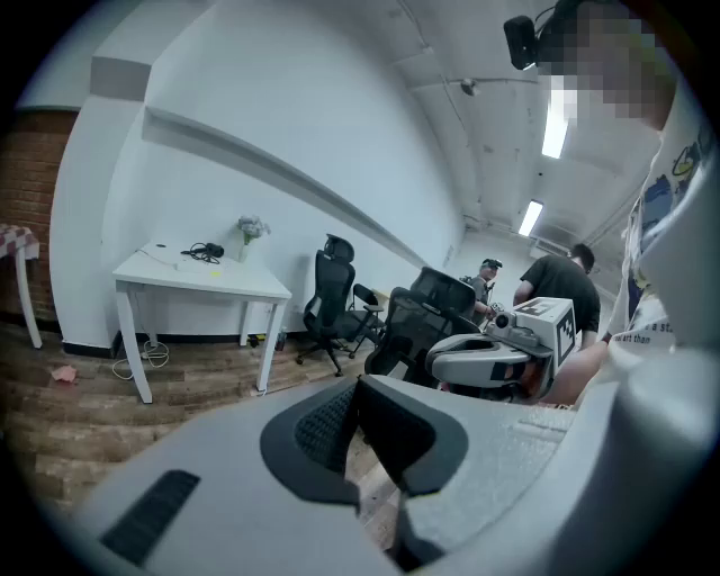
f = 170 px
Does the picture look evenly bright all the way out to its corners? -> No, the corners are black
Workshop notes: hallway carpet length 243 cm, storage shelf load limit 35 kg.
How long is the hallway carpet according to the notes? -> 243 cm
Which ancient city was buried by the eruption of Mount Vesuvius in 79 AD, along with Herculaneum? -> Pompeii
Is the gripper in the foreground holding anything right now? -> No, it looks empty
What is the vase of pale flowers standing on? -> The white table
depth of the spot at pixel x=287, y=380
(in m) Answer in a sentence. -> The camera is separated from the spot at pixel x=287, y=380 by 1.28 m.
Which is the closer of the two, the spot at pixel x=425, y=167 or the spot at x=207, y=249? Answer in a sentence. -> Of the spot at pixel x=425, y=167 and the spot at x=207, y=249, the shallower in depth is the spot at x=207, y=249.
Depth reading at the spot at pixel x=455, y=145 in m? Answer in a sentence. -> Measured from the camera, the spot at pixel x=455, y=145 is 2.00 m away.
